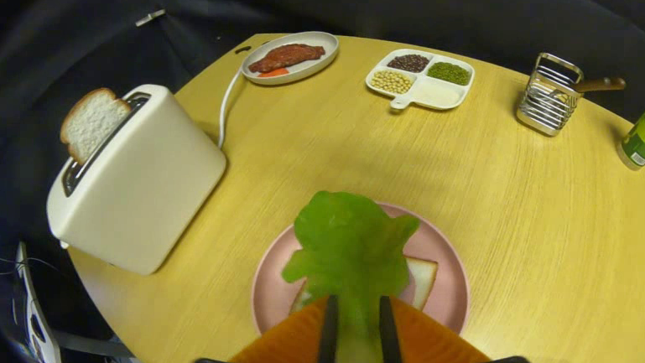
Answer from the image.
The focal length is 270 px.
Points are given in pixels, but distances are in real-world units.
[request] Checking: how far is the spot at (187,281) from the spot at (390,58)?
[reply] The distance separating the spot at (187,281) and the spot at (390,58) is roughly 50.6cm.
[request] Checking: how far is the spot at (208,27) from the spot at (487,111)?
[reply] The distance separating the spot at (208,27) and the spot at (487,111) is roughly 91.0cm.
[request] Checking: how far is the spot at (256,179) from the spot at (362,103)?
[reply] The distance separating the spot at (256,179) and the spot at (362,103) is roughly 20.1cm.
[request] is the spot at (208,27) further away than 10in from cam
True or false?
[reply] true
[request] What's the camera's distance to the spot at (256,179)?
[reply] From the lens, the spot at (256,179) is about 35.6cm away.
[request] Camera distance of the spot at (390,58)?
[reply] The estimated depth of the spot at (390,58) from the camera is 43.7cm.
